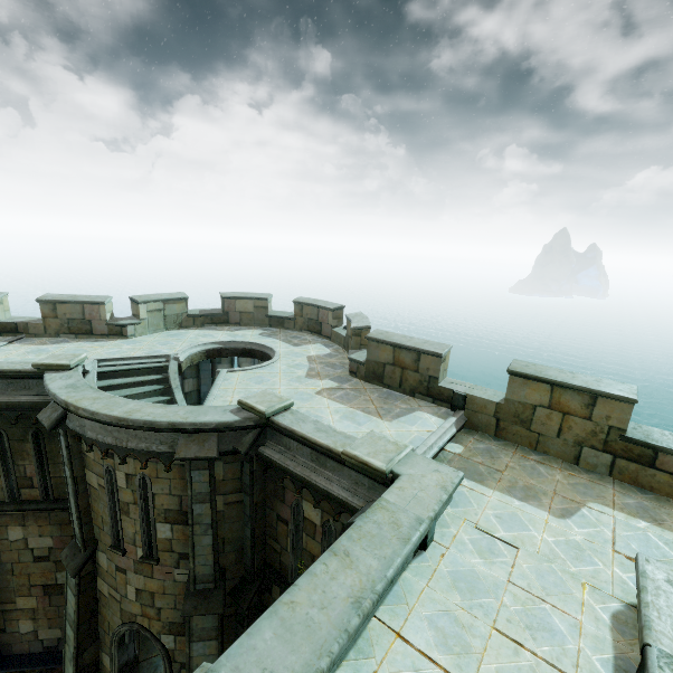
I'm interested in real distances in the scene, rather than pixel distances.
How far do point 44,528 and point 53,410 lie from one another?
18.3 ft

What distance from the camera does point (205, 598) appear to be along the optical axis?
8.88 metres

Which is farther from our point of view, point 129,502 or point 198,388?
point 198,388

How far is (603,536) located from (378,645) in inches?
172

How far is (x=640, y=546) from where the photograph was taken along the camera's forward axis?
572 centimetres

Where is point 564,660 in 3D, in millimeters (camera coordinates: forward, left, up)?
(4012, -2566, -3666)

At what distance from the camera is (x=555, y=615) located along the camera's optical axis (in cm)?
451

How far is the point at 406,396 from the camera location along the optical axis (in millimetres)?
10118

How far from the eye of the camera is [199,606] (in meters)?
8.78

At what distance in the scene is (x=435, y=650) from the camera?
13.2ft

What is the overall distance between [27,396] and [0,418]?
1253 mm

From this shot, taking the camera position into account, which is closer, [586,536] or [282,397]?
[586,536]

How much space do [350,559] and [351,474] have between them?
258 centimetres

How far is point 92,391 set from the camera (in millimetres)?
8848

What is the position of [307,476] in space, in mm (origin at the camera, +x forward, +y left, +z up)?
(7557, 610, -3002)

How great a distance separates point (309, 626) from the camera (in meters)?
3.65

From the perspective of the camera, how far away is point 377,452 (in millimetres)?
6744

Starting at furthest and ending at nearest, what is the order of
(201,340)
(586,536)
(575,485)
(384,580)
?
(201,340) → (575,485) → (586,536) → (384,580)

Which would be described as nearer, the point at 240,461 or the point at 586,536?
the point at 586,536

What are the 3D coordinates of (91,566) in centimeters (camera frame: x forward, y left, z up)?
(997, 693, -652)

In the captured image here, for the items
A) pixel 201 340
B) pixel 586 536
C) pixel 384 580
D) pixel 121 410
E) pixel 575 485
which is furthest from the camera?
pixel 201 340

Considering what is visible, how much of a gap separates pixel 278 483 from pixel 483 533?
4675 mm

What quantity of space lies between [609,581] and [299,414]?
6.00m
